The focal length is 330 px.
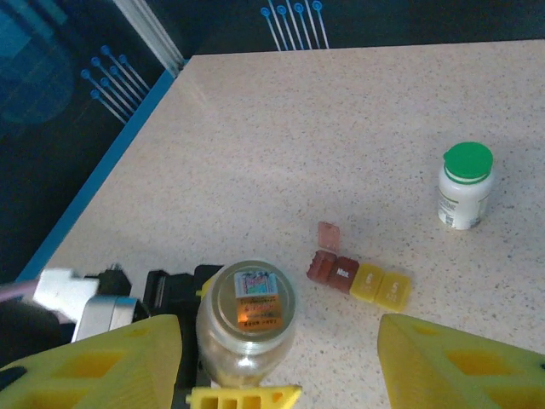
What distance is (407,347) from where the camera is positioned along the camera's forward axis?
74mm

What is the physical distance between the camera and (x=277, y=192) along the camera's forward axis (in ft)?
1.69

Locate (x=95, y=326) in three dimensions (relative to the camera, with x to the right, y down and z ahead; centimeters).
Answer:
(-8.0, 5.4, 14.9)

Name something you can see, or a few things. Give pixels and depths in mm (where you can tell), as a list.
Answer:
- clear pill bottle (246, 317)
- green cap (468, 160): 311 mm

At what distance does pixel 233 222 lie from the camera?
0.52m

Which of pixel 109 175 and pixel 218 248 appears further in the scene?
pixel 109 175

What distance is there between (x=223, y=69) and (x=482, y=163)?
23.73 inches

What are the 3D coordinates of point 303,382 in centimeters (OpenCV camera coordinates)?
(3.3, 19.3, 36.8)

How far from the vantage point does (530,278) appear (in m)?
0.34

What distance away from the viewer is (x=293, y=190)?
1.661 ft

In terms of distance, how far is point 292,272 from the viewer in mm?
441

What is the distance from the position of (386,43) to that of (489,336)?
490 mm

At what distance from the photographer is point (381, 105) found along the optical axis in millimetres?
525

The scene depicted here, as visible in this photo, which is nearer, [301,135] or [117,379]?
[117,379]

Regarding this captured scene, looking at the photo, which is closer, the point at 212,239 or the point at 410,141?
the point at 410,141

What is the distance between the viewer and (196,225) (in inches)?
21.45

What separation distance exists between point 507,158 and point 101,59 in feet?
2.58

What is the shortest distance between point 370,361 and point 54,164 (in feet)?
2.30
